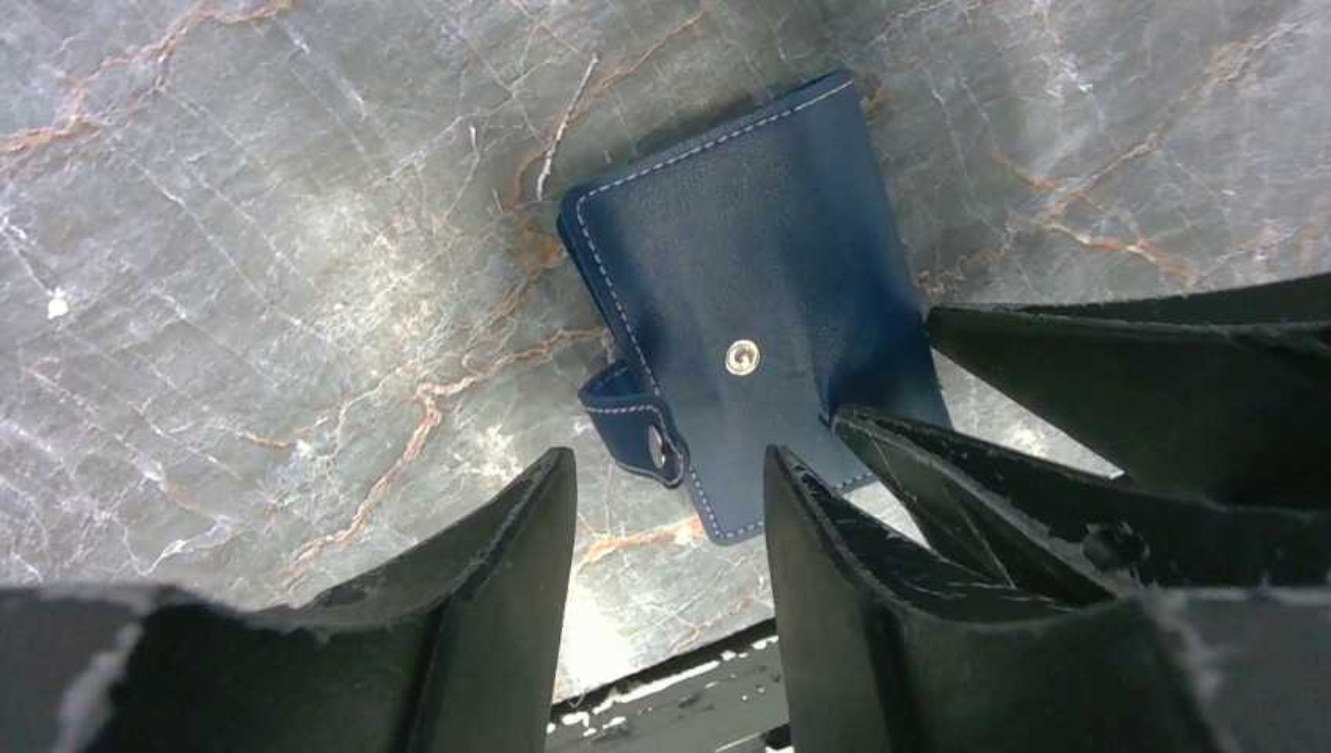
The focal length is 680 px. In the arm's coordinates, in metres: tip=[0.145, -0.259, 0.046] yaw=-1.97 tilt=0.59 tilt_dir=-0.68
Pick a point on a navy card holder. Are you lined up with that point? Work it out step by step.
Navy card holder: at (732, 243)
Going straight down, the gripper lands at: (655, 436)
Offset right in the image: about 0.018 m
Offset up in the image: about 0.045 m
Image right, in the arm's axes = (cos(yaw), sin(yaw)) = (cos(-1.97), sin(-1.97)) = (-0.389, -0.921)
Image up, in the arm's axes = (-sin(yaw), cos(yaw)) = (0.921, -0.389)
Move = offset right * image right + offset up * image up = 0.018 * (-0.389, -0.921) + 0.045 * (0.921, -0.389) = (0.034, -0.034) m
New position = tip + move = (0.145, -0.259) + (0.034, -0.034) = (0.179, -0.293) m
Length of the move = sqrt(0.034^2 + (-0.034)^2) = 0.048 m
Lined up (within 0.02 m)? 0.048 >= 0.02, so no
